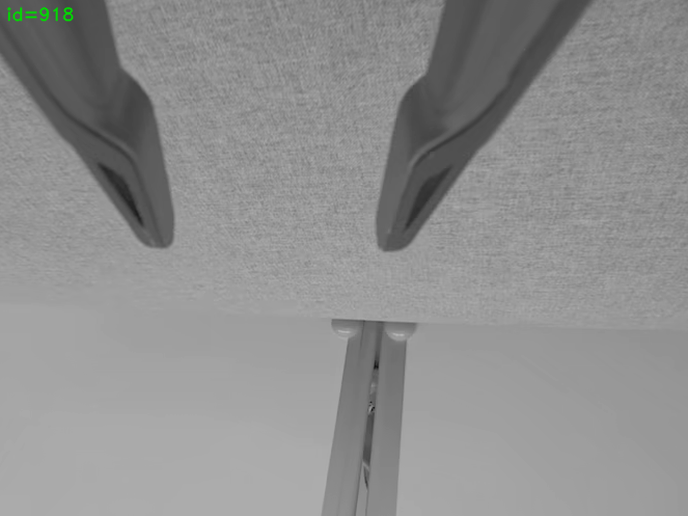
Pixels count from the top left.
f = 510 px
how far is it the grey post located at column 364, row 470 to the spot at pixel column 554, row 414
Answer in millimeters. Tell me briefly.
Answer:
Close to 222 mm.
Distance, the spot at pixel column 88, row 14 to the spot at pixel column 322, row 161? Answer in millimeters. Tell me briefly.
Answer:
Looks like 149 mm.
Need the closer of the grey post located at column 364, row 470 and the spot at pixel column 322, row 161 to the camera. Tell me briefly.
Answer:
The spot at pixel column 322, row 161 is nearer.
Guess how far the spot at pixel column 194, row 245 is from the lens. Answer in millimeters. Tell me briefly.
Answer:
The spot at pixel column 194, row 245 sits about 282 mm away.
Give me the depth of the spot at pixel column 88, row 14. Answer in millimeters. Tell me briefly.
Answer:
Approximately 64 mm.
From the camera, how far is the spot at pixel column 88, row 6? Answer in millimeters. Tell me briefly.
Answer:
64 mm.
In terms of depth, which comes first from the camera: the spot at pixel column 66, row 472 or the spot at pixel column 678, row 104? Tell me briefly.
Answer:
the spot at pixel column 678, row 104
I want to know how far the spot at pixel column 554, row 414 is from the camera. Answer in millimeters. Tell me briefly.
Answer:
Around 582 mm.
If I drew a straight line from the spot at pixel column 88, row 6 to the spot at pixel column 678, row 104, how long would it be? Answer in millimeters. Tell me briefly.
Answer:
About 178 mm apart.
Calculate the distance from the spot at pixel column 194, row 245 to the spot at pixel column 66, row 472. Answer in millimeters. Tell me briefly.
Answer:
About 553 mm, straight-line.
